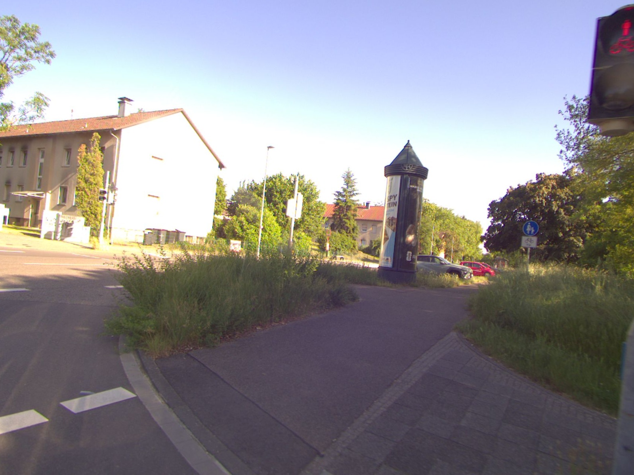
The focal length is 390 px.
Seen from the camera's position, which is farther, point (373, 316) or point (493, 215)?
point (493, 215)

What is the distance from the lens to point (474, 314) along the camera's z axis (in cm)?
798

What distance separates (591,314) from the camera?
608 cm

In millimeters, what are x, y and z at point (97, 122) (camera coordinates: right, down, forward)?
(-17875, -9068, 32978)

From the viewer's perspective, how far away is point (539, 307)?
6.86 metres

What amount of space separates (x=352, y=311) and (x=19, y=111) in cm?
2516

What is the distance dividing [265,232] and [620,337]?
99.1 ft

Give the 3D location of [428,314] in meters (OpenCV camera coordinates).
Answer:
(2.25, 1.49, 7.77)

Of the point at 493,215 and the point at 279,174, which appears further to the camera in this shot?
the point at 493,215

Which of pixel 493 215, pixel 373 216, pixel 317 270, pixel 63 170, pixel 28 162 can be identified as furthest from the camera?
pixel 373 216

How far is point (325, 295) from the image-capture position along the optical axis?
740cm

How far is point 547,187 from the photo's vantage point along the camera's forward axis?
40.3m

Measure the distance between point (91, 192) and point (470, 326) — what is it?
22443mm

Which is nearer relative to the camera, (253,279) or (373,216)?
(253,279)

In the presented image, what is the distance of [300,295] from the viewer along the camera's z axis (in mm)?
6814

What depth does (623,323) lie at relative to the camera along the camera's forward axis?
5504mm

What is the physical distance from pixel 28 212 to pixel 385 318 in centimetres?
3444

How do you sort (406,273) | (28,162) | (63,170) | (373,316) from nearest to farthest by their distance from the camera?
(373,316) < (406,273) < (63,170) < (28,162)

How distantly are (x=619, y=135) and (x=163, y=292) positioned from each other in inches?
218

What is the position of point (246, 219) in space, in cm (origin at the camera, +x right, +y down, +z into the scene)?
(-605, -145, 3418)

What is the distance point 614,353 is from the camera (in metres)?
5.21

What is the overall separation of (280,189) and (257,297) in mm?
30354

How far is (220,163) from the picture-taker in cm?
3504
